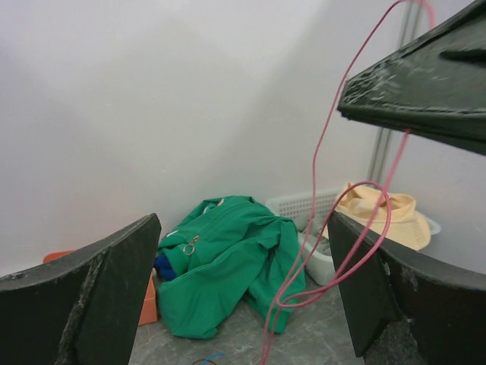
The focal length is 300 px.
The estimated width of the green cloth seen at [244, 256] is 22.0 cm.
Between the green cloth seen at [244, 256] and the white basket seen at [291, 207], the distance is 26.3 cm.
The camera is separated from the white basket seen at [291, 207] by 77.8 cm.
